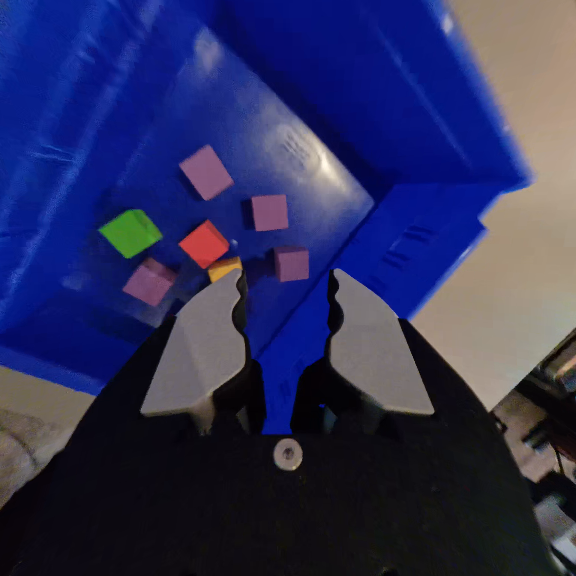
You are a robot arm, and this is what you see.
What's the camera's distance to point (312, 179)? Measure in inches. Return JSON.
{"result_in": 8.2}
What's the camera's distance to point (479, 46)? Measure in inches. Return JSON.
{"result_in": 7.8}
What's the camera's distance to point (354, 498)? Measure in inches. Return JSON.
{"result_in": 1.7}
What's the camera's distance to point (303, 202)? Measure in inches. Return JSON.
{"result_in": 8.4}
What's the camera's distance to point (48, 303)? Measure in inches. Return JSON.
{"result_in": 7.6}
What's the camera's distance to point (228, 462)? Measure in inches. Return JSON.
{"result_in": 1.9}
